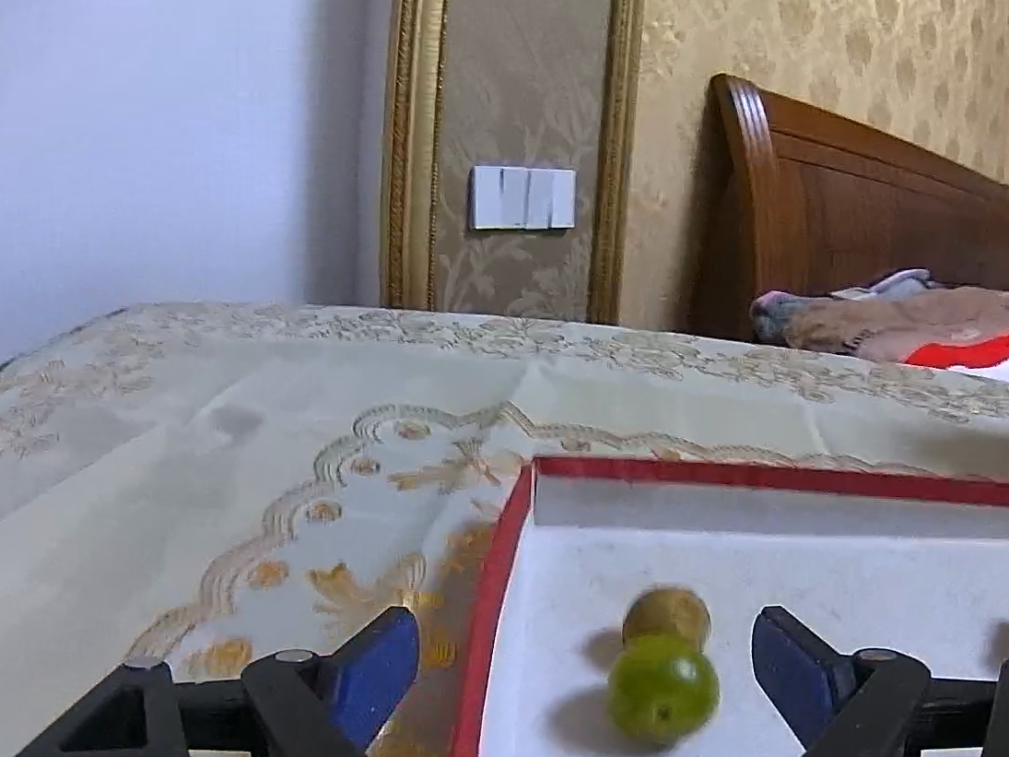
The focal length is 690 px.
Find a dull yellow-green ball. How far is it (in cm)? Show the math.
Pixel: (667, 607)
Opposite edges: (626, 614), (709, 619)
Size in pixels = sqrt((709 - 626)^2 + (619 - 614)^2) = 83 px
Actual size ≈ 2.9 cm
Distance = focal length * actual size / size in pixels = 690 * 2.9 / 83 = 24.1 cm
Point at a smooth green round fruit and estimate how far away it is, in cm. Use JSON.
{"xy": [662, 682], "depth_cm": 19.5}
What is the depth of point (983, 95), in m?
1.856
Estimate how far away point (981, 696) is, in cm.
8.5
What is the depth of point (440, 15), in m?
0.754
